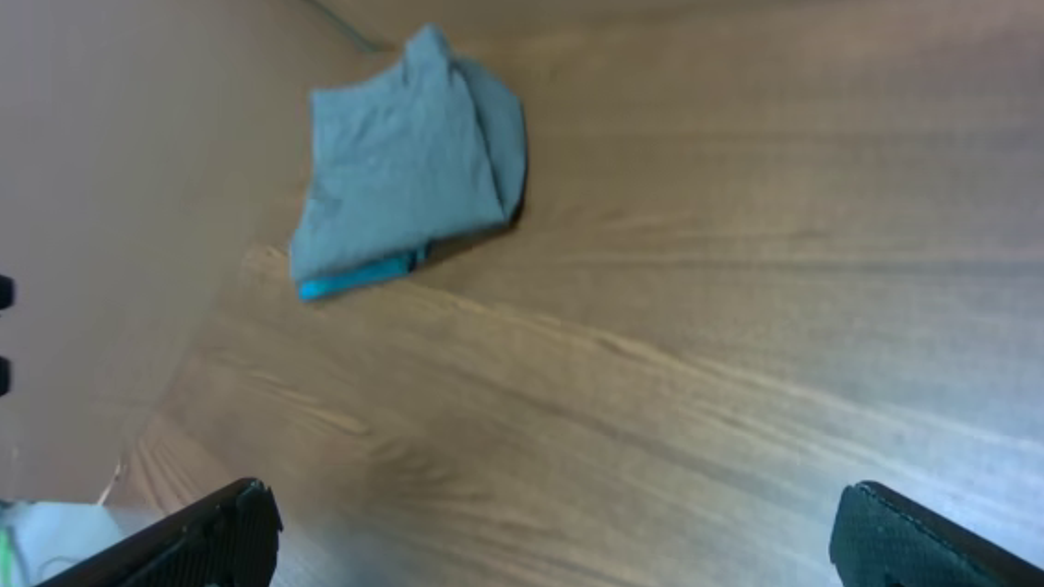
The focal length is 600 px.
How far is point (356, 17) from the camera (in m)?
0.947
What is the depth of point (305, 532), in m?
0.614
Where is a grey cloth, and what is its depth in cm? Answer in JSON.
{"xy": [419, 130], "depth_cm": 66.1}
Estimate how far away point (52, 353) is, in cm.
78.7
